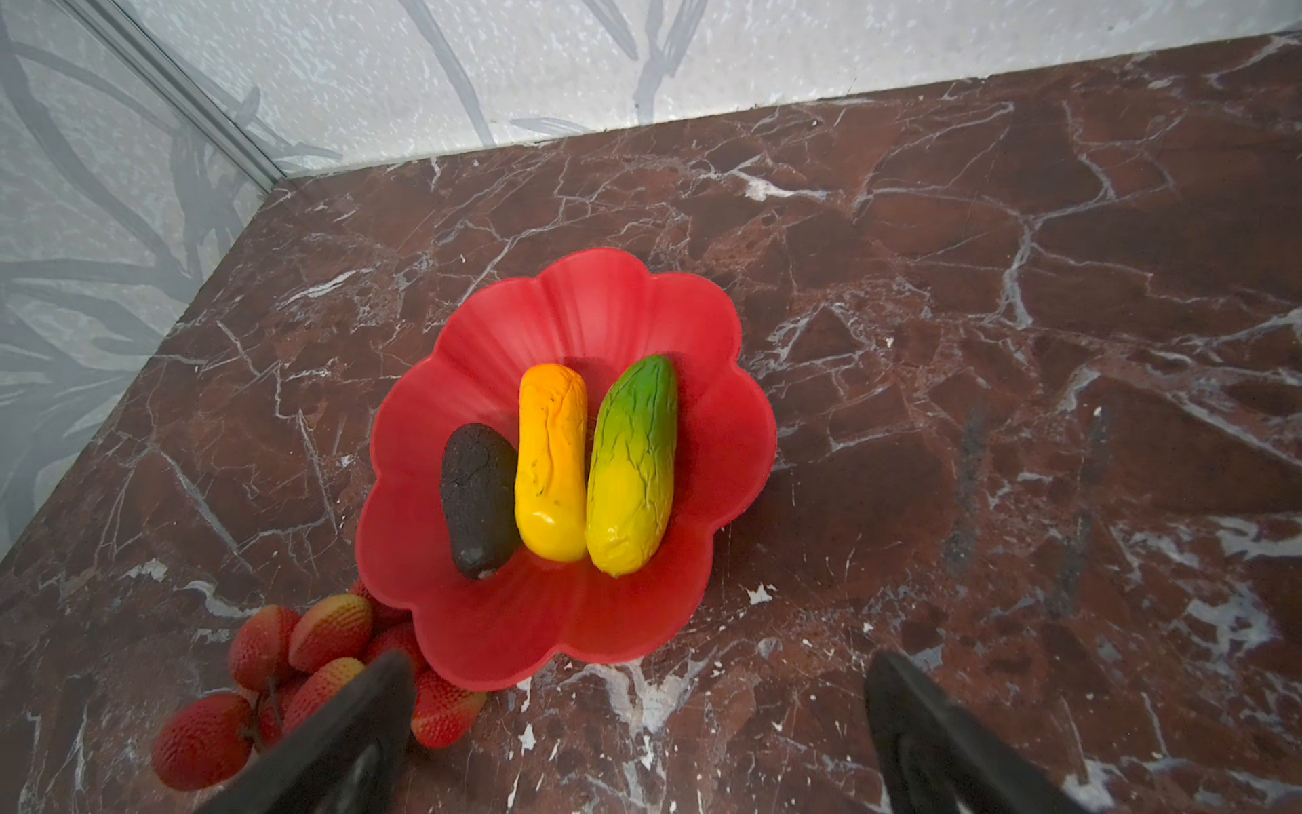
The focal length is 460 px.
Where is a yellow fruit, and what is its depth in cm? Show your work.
Location: (549, 484)
Endpoints: (550, 559), (551, 364)
Span in the image = sqrt((551 - 550)**2 + (559 - 364)**2) = 195 px
Actual span ~ 11.4 cm
Distance from the camera = focal length * actual span / span in the image = 460 * 11.4 / 195 = 26.9 cm
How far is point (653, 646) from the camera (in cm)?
20.0
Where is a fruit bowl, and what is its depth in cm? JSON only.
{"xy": [599, 315], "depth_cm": 33.1}
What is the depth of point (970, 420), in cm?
25.3
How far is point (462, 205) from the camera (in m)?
0.490
